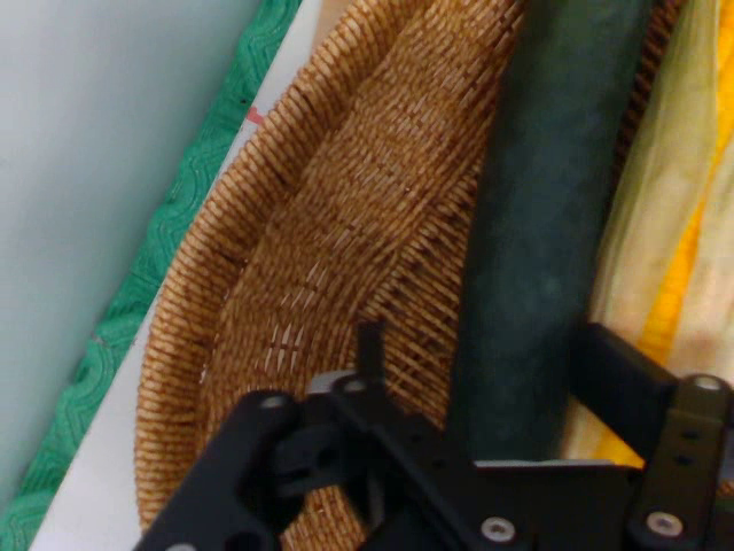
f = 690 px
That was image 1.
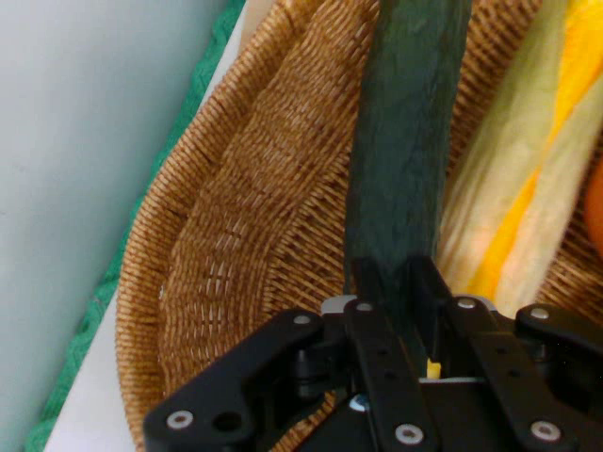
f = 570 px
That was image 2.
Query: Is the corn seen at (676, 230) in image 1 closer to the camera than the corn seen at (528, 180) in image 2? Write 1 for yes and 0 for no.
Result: 1
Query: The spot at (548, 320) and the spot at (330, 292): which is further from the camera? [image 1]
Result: spot at (330, 292)
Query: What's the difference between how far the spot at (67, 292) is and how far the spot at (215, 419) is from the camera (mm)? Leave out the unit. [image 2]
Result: 456
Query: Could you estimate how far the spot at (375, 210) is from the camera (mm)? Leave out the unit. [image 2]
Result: 194
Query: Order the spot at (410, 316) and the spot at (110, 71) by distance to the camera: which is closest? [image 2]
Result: spot at (410, 316)
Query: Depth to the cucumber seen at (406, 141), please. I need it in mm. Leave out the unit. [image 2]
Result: 194
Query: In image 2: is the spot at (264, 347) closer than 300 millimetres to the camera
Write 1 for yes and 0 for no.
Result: 1
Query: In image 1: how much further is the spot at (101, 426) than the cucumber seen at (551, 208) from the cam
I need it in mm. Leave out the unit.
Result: 107
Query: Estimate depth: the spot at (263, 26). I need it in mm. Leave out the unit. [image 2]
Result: 236
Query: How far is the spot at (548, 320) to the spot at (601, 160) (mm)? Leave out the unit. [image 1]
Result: 49
